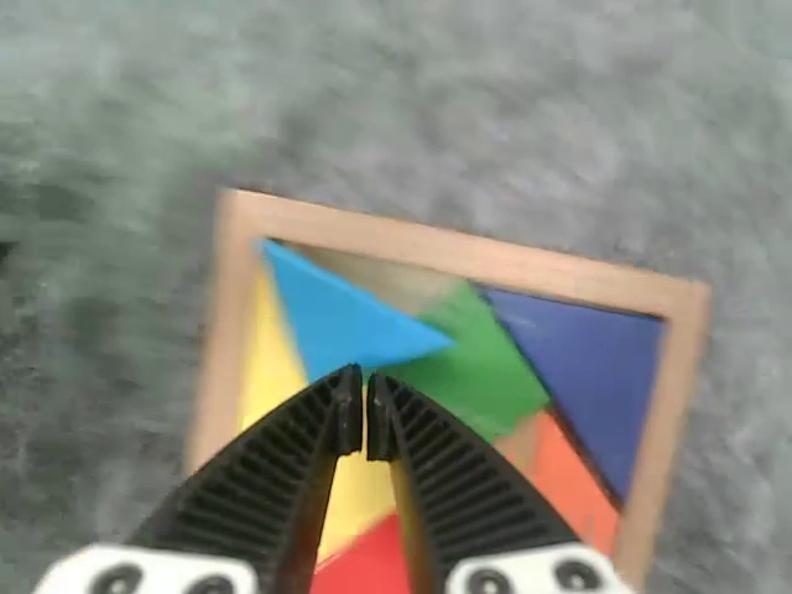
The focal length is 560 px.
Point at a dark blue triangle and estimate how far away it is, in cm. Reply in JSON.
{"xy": [592, 355], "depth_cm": 14.4}
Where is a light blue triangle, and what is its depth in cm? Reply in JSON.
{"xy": [342, 327], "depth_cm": 12.9}
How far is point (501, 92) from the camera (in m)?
0.141
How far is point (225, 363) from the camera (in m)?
0.136
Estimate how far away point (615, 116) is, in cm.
14.5
